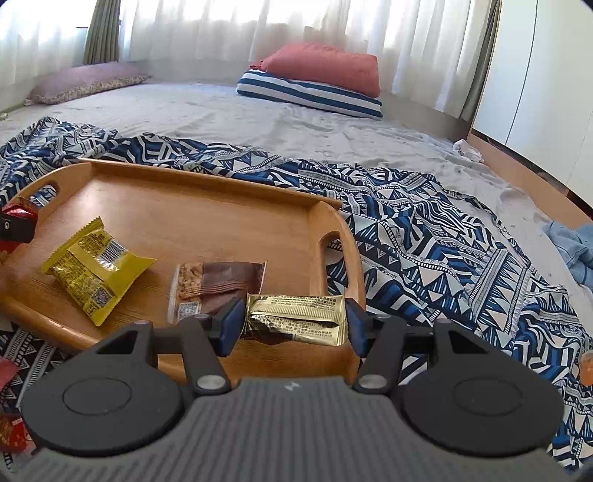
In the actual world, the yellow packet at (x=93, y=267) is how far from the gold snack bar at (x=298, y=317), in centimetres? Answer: 15.9 cm
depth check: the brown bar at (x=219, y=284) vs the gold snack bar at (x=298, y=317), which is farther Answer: the brown bar
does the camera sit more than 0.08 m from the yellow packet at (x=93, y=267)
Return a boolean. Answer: true
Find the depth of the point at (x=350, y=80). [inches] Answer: 41.2 in
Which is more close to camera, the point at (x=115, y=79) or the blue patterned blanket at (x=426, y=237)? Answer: the blue patterned blanket at (x=426, y=237)
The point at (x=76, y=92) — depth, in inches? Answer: 32.8 in
